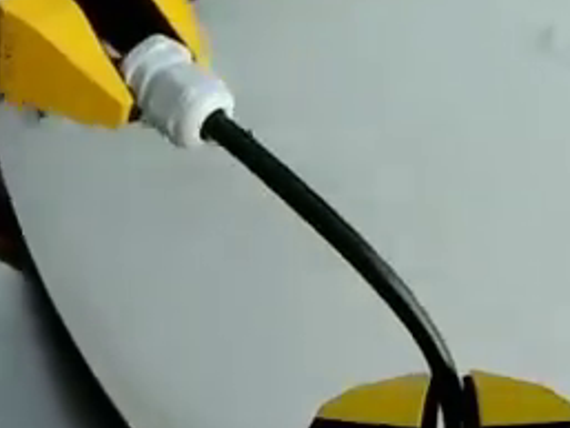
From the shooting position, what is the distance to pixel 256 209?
14.21 inches

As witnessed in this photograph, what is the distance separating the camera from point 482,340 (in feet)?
0.86

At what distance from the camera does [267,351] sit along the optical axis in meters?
0.28

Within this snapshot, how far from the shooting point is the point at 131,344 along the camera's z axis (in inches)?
11.71

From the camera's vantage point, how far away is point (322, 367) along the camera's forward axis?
0.27 metres

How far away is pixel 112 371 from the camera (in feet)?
0.94

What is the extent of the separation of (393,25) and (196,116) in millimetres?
502

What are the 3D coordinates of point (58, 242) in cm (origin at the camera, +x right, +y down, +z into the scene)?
(-19.4, 2.9, 36.4)

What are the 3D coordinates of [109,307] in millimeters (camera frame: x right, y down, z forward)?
(-129, 68, 319)

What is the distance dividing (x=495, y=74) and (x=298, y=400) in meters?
0.38

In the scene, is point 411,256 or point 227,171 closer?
point 411,256

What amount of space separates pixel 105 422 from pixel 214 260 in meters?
0.14

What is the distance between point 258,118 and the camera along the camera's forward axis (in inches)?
17.15

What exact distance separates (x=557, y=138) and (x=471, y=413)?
14.44 inches

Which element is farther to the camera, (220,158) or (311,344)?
(220,158)

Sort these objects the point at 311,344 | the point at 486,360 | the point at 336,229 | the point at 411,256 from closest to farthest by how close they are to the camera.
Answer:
1. the point at 336,229
2. the point at 486,360
3. the point at 311,344
4. the point at 411,256

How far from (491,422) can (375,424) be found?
22mm

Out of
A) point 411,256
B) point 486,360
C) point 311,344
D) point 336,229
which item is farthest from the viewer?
point 411,256

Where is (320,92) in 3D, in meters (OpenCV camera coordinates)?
(0.033, -0.120, 0.453)

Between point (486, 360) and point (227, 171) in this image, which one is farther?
point (227, 171)

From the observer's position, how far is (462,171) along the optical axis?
35.8cm

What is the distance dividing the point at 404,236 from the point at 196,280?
0.15m

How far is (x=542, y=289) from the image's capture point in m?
0.27
